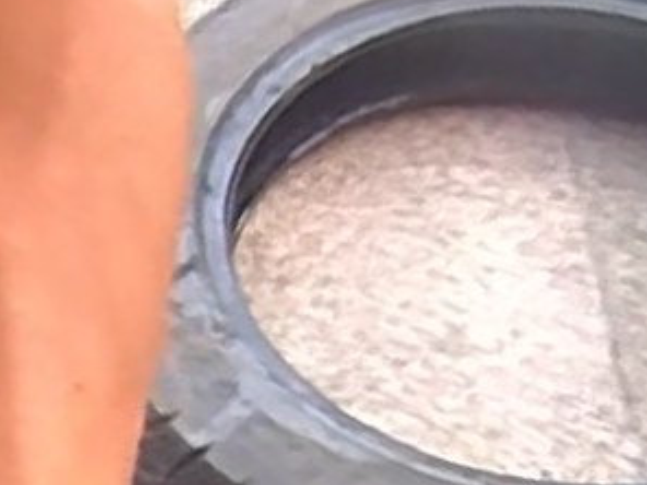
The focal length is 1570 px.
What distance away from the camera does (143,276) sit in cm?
29.0

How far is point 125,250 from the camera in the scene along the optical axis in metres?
0.287

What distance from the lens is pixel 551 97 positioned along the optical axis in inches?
27.19

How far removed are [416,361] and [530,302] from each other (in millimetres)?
56

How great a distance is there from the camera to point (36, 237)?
0.276 meters

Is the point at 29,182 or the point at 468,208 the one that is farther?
the point at 468,208

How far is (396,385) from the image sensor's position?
599mm

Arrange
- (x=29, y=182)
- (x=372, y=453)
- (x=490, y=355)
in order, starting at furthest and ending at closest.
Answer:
(x=490, y=355) → (x=372, y=453) → (x=29, y=182)

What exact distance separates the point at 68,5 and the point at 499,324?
36.8 centimetres

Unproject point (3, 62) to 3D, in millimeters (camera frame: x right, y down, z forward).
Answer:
(-55, -31, 274)

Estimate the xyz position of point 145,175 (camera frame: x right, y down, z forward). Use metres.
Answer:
(-0.033, -0.012, 0.289)

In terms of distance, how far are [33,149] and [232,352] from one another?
25.4cm

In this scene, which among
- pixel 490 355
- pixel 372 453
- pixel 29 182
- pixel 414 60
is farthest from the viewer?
pixel 414 60

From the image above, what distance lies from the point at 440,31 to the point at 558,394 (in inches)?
6.87

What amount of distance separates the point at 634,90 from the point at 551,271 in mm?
98

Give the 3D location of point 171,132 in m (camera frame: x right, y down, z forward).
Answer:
(-0.028, -0.021, 0.294)

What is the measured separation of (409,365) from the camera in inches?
23.83

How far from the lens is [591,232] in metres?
0.656

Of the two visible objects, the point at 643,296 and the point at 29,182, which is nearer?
the point at 29,182

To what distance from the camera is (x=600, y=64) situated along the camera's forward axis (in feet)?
2.245

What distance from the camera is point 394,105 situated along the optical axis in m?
0.686

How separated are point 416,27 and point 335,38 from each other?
44 millimetres

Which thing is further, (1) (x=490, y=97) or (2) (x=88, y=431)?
(1) (x=490, y=97)
